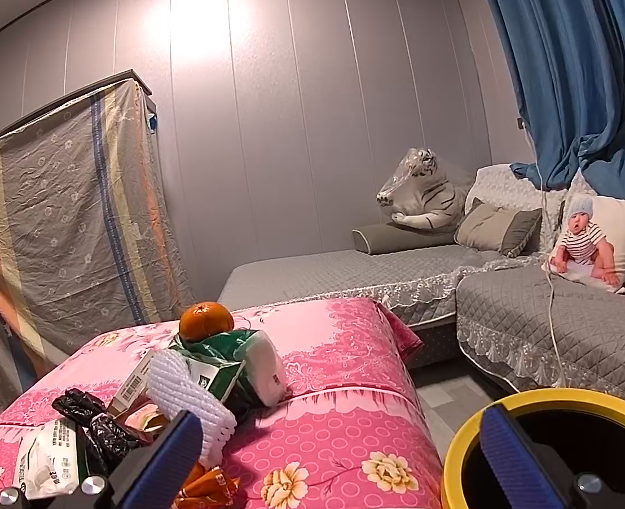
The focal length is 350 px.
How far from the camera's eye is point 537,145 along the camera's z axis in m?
1.603

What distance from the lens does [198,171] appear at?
2.020 meters

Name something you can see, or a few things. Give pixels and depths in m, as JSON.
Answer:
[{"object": "yellow-rimmed bin", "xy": [453, 472], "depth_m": 0.247}]

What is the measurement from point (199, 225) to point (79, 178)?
82.8 cm

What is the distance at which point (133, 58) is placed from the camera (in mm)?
1834

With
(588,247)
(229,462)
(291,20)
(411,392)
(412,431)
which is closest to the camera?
(229,462)

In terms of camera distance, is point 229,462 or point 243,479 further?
point 229,462

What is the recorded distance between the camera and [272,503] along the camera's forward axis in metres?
0.217

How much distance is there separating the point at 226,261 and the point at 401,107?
5.063ft

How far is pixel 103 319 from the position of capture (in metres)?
1.487

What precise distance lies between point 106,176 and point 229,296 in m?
0.863

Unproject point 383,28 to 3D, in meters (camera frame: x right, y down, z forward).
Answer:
(0.457, -1.655, 2.079)

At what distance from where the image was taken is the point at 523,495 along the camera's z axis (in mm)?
62

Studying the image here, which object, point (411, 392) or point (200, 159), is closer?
point (411, 392)

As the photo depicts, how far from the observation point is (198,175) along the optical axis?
2021 mm

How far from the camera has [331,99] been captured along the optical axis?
82.41 inches

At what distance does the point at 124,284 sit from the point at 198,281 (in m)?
0.634

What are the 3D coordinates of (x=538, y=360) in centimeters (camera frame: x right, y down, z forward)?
(62.3, 26.9, 77.4)
